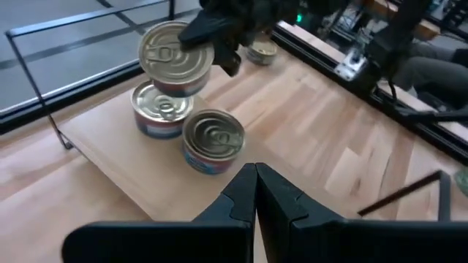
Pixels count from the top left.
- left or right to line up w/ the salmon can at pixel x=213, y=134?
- left
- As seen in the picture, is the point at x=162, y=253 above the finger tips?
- no
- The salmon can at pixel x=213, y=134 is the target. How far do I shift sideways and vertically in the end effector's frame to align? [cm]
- left by 4.0 centimeters / down by 5.4 centimeters
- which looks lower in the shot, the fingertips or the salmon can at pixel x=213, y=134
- the fingertips
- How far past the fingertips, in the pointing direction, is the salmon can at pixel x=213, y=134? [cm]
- 20.3 centimeters
